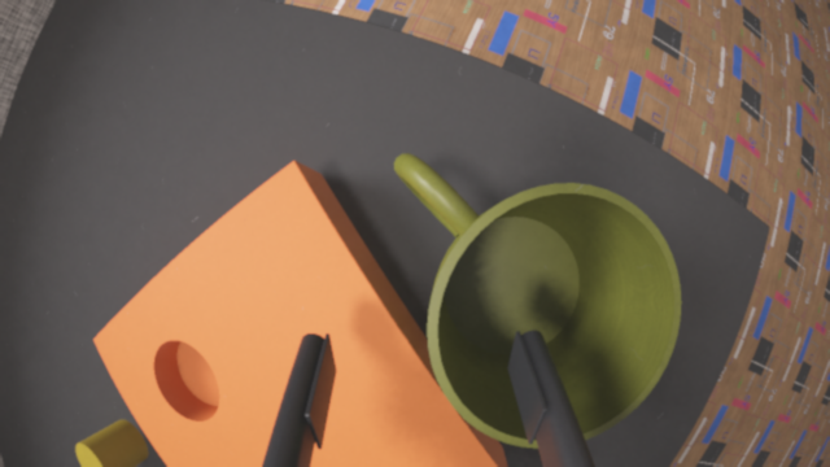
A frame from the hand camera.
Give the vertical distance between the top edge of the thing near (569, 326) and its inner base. 91 millimetres
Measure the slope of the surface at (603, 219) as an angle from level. 89 deg
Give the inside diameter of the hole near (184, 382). 53 millimetres
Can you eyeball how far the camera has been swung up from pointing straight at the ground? 4 deg
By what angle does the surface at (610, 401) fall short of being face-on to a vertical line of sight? 89 deg
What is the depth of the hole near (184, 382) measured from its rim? 25 millimetres
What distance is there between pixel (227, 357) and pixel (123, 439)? 183 millimetres
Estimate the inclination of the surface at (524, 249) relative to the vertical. 90 deg
